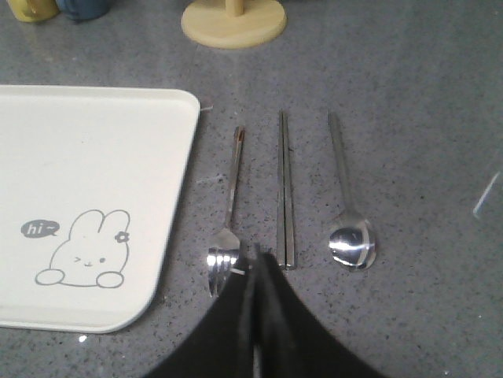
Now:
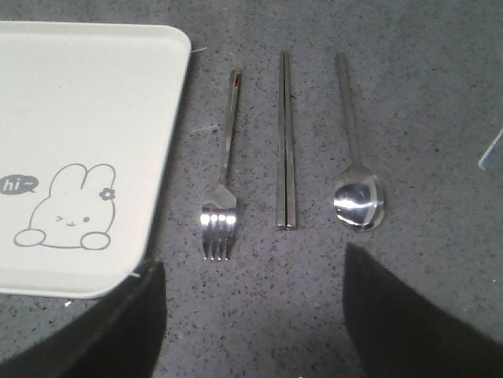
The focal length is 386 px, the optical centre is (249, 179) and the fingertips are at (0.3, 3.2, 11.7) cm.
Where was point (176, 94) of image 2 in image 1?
[186, 148]
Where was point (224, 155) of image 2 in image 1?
[228, 201]
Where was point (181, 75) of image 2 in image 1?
[191, 131]
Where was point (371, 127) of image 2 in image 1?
[362, 177]
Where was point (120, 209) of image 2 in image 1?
[133, 251]
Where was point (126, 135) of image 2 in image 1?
[141, 184]
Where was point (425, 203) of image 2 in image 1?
[413, 245]
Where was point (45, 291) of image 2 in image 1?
[62, 326]
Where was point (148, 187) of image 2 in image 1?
[160, 230]
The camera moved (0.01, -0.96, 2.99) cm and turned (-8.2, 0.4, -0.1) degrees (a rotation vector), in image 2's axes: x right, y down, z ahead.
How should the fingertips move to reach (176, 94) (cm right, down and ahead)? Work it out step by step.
Match in image 1: (186, 148)
Lens distortion: small
Without the rotation = (186, 148) rotated by (8.2, -0.4, 0.1) degrees = (182, 91)
Shift in x = 182 - 176 = 6 px, too small to triangulate
Depth ≈ 33.1 cm
Right of the camera = (x - centre x) * depth / focal length = (176 - 249) * 33.1 / 386 = -6.3 cm
Down from the camera = (y - centre y) * depth / focal length = (94 - 179) * 33.1 / 386 = -7.3 cm
Offset = (right, down, depth) - fingertips = (-6.3, -7.3, 33.1) - (0.3, 3.2, 11.7) = (-6.6, -10.5, 21.4) cm
Between the fingers? no
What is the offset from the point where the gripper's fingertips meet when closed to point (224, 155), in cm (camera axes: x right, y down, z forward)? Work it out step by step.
Match in image 1: (228, 201)
Lens distortion: small
Without the rotation = (228, 201) rotated by (8.2, -0.4, 0.1) degrees = (225, 146)
Shift in y = 146 - 155 = -9 px, too small to triangulate
Depth ≈ 30.8 cm
Right of the camera = (x - centre x) * depth / focal length = (224 - 249) * 30.8 / 386 = -2.0 cm
Down from the camera = (y - centre y) * depth / focal length = (155 - 179) * 30.8 / 386 = -1.9 cm
Offset = (right, down, depth) - fingertips = (-2.0, -1.9, 30.8) - (0.3, 3.2, 11.7) = (-2.3, -5.1, 19.1) cm
Between the fingers? no
